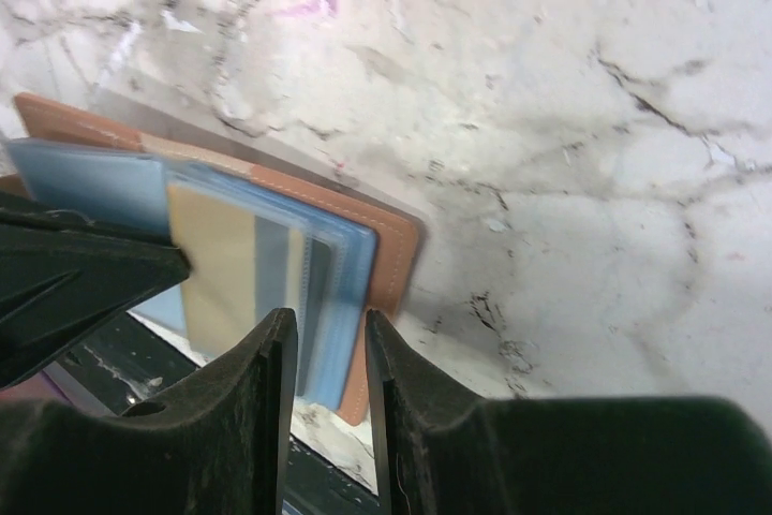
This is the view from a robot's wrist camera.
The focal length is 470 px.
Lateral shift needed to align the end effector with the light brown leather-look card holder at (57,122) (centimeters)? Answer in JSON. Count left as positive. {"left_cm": 10.0}
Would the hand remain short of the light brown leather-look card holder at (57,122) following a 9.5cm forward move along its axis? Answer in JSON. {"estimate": false}
